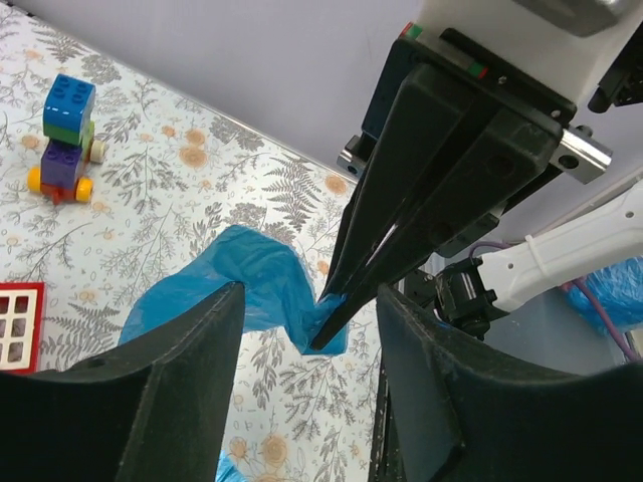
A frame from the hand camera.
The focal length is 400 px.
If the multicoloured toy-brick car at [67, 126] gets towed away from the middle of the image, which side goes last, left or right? Right
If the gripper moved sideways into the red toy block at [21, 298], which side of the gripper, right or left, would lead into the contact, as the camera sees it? Left
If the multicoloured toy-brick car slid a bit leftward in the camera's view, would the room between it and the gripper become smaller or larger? Larger
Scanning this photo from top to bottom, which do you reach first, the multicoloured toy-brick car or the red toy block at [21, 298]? The multicoloured toy-brick car
